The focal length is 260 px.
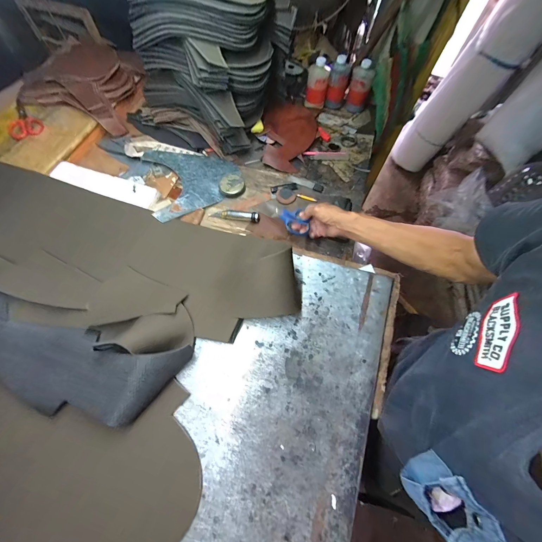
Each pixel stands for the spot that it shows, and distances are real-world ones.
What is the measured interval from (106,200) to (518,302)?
33.89 inches

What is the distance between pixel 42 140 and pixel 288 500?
1110 millimetres

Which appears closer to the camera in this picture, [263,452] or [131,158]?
[263,452]

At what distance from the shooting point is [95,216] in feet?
2.24

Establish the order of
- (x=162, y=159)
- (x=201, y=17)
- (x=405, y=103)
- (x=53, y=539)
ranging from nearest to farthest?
(x=53, y=539) → (x=201, y=17) → (x=162, y=159) → (x=405, y=103)

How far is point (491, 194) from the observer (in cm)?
134.5

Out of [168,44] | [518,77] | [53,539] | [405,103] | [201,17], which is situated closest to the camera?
[53,539]

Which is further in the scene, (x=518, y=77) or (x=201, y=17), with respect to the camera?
(x=518, y=77)

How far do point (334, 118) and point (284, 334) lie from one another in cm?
81.8

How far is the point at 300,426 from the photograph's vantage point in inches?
19.05

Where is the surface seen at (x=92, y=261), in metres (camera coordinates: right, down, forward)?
(-0.434, -0.023, 0.619)

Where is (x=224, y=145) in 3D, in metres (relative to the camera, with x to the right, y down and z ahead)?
(-0.146, -0.395, 0.803)

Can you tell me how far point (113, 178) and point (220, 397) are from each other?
2.190 feet

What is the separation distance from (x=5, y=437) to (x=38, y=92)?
3.283ft

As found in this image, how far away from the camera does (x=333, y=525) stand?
42.0 cm

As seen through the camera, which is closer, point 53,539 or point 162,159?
point 53,539

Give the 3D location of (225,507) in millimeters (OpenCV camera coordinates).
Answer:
(-78, 402, 434)

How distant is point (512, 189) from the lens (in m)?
1.29

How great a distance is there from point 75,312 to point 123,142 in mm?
595

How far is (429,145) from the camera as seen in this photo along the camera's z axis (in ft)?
5.87

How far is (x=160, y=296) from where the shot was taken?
0.58m

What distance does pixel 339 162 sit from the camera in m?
0.85

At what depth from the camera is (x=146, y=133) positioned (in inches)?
33.65
